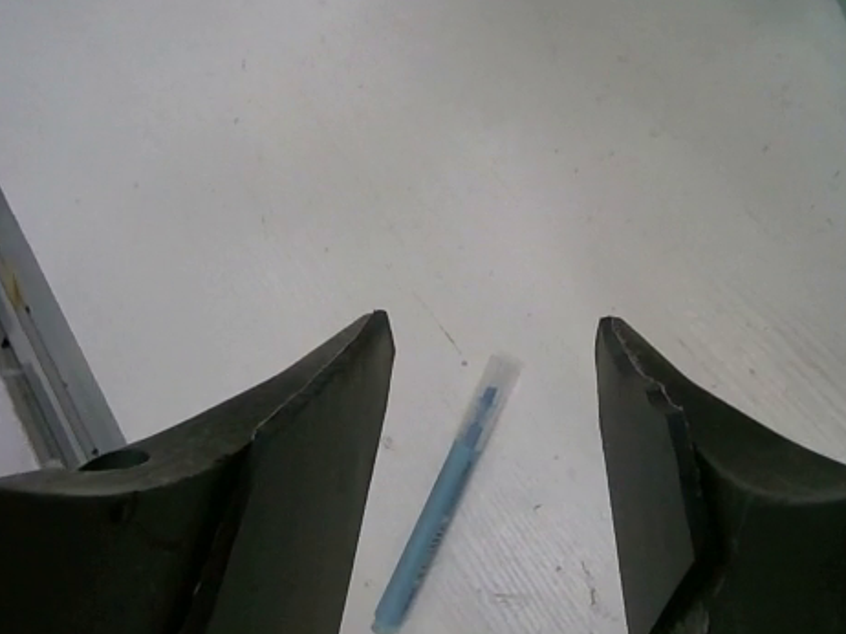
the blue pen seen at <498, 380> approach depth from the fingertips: 71 millimeters
